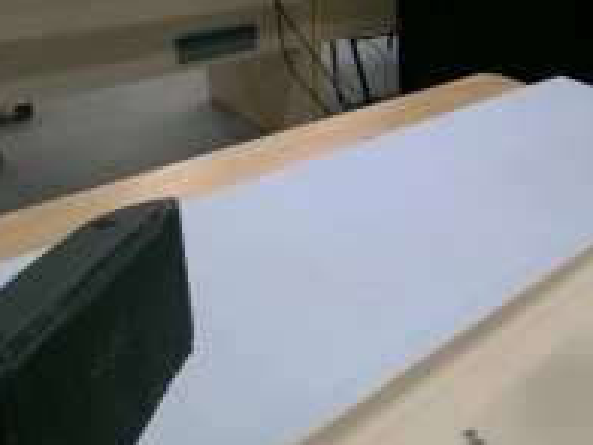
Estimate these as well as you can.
1. what depth is the point at 491,425 at
(A) 0.185 meters
(B) 0.289 meters
B
2. Which one is more in the foreground, the point at 310,388 or the point at 409,131?
(A) the point at 310,388
(B) the point at 409,131
A
3. In the actual world, the point at 310,388 is how far from the point at 491,425?
(A) 0.048 meters
(B) 0.086 meters
(C) 0.027 meters
B
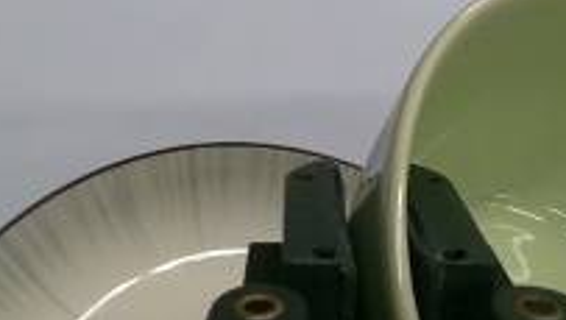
4. what depth is the plate at pixel 57,304 at
(A) 0.085 meters
(B) 0.121 meters
(C) 0.246 meters
(D) 0.173 meters
D
5. Which one is more in the foreground, the point at 115,196 or the point at 386,4?
(A) the point at 386,4
(B) the point at 115,196
B
6. In the actual world, the point at 140,132 is how far from the plate at pixel 57,304?
(A) 0.025 meters
(B) 0.014 meters
(C) 0.081 meters
(D) 0.045 meters
C
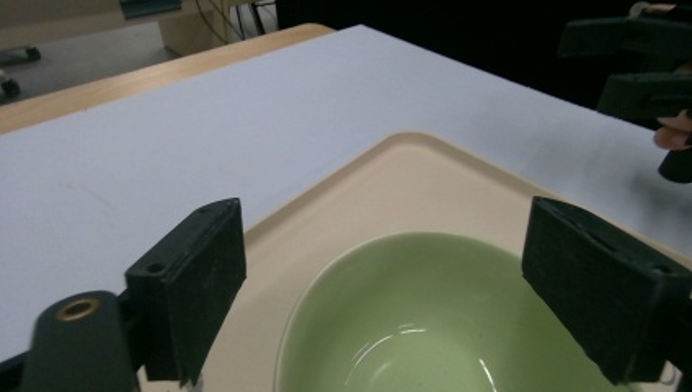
7. what depth is the point at 328,245 at
(A) 1.364 meters
(B) 0.231 meters
(C) 0.755 meters
(D) 0.418 meters
B
8. Which one is more in the foreground, the pale green bowl at pixel 425,325 or the beige tray at pixel 408,178?
(A) the beige tray
(B) the pale green bowl
B
9. In the actual world, the point at 103,301 is how far from the point at 28,69?
(A) 1.009 meters
(B) 2.019 meters
B
